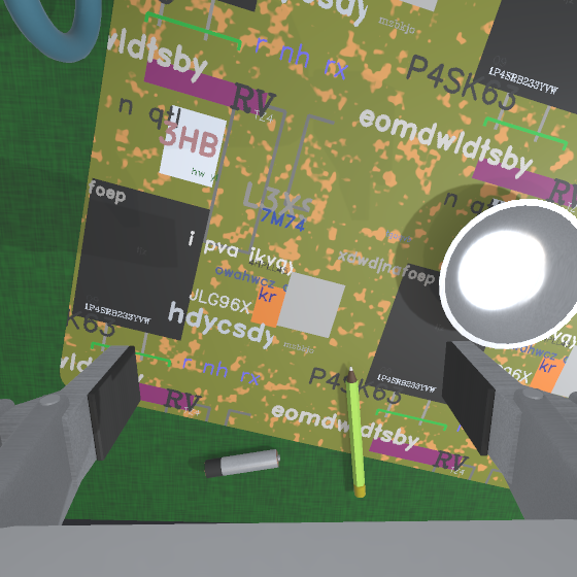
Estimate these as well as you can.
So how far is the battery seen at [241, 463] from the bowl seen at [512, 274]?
189 millimetres
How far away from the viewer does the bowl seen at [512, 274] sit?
245 millimetres
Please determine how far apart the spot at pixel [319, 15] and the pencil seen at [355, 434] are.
223 millimetres
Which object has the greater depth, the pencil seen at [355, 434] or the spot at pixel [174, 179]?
the pencil seen at [355, 434]
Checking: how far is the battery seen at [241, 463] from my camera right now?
269 millimetres
